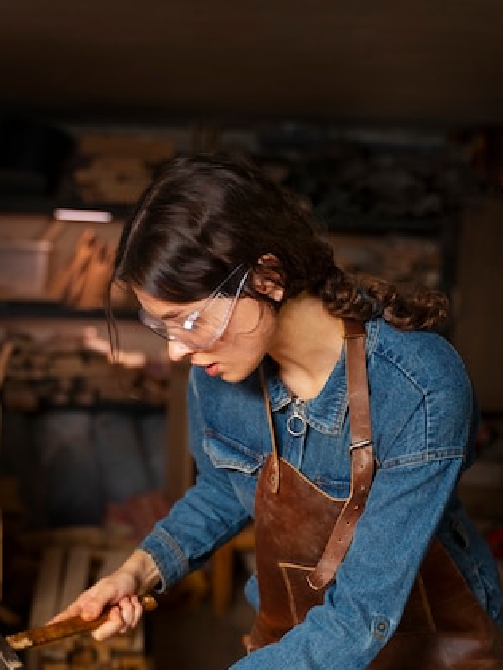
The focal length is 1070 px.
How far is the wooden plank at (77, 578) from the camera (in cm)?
540.2
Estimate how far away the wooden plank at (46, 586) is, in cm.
518.4
